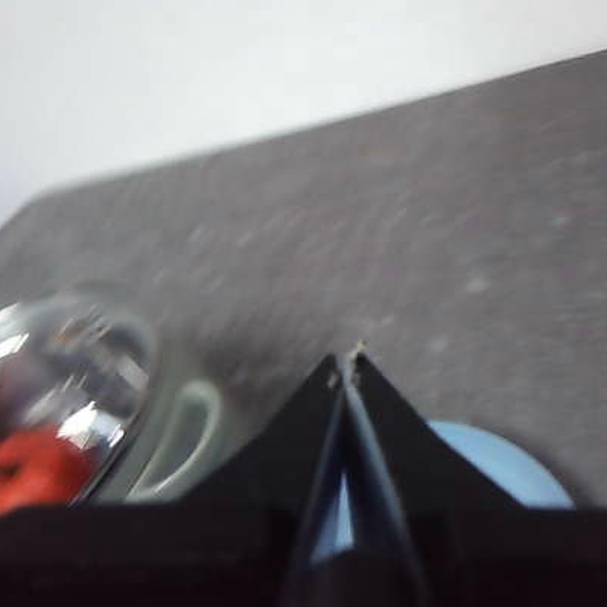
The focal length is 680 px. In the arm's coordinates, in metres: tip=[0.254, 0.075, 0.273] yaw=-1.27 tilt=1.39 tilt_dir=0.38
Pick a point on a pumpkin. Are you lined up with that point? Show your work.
Pumpkin: at (22, 475)
Where the gripper would land if lowered straight down: below the image
Gap right in the image ≈ -0.255 m
Gap up in the image ≈ 0.163 m
Image right, in the arm's axes = (cos(yaw), sin(yaw)) = (cos(-1.27), sin(-1.27)) = (0.296, -0.955)
Image up, in the arm's axes = (-sin(yaw), cos(yaw)) = (0.955, 0.296)
Move = gap right × image right + gap up × image up = -0.255 × (0.296, -0.955) + 0.163 × (0.955, 0.296) = (0.080, 0.292) m
Goal = tip + move = (0.254, 0.075) + (0.080, 0.292) = (0.334, 0.367) m
Distance to move = √(0.080² + 0.292²) = 0.303 m
Lined up (within 0.02 m)? 0.303 ≥ 0.02, so no
